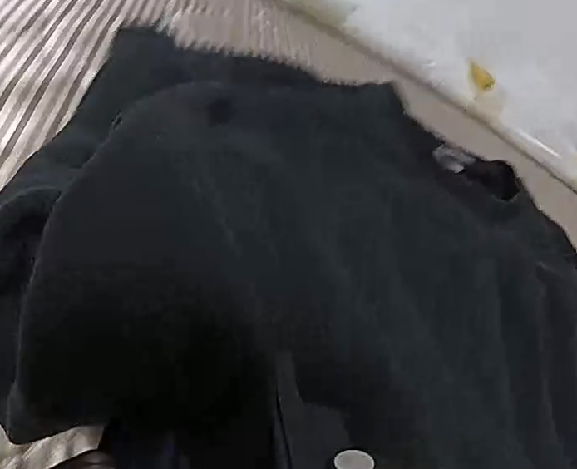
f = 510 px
> Of the spot at pixel 379,219 and the spot at pixel 485,39, which lies nearer to the camera?
spot at pixel 379,219
> Who's farther from the camera here, the spot at pixel 483,249 or the spot at pixel 18,147?
spot at pixel 483,249
> Depth of the spot at pixel 253,358 from the viewer (mm)? Number only.
106
